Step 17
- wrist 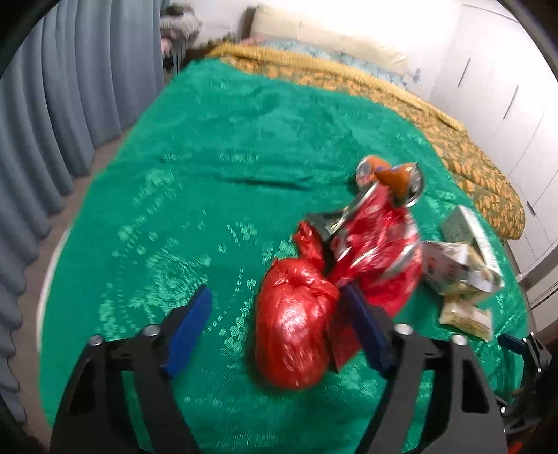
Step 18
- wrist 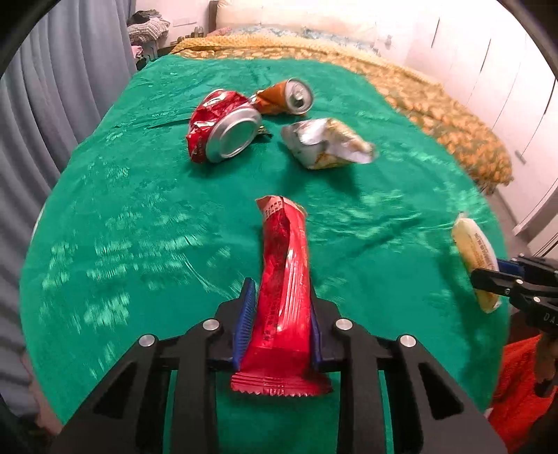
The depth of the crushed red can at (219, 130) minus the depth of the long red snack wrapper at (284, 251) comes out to 5.5 cm.
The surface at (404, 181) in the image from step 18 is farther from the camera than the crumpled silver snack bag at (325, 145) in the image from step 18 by 4.3 cm.
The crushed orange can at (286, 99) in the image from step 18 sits 24.2 cm from the camera.
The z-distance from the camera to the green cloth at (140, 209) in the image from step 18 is 16.4 cm.
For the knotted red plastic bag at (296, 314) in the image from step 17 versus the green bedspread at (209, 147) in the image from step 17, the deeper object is the green bedspread.
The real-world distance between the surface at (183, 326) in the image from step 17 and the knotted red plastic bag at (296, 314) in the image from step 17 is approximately 5.7 cm.
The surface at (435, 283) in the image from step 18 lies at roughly 14.6 cm from the camera.
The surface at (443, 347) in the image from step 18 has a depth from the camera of 11.2 cm.
